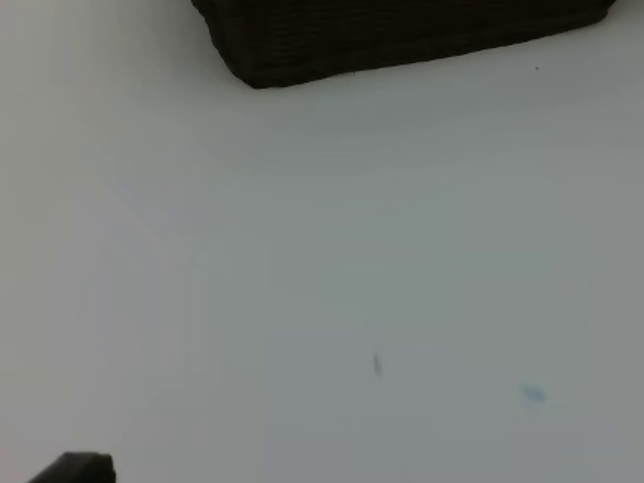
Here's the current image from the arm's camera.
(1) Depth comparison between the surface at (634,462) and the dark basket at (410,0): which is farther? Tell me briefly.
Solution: The dark basket at (410,0) is further away.
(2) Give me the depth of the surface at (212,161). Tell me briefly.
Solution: 480 millimeters.
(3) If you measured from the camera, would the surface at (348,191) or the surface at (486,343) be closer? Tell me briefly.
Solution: The nearer one is the surface at (486,343).
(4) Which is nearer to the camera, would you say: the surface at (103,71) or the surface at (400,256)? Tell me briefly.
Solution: I'd say the surface at (400,256).
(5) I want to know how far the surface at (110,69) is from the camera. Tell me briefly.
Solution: It's 536 millimeters away.
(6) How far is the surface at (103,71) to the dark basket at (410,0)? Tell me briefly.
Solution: They're about 182 millimeters apart.
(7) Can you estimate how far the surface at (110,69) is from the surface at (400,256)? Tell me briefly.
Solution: Looks like 219 millimeters.
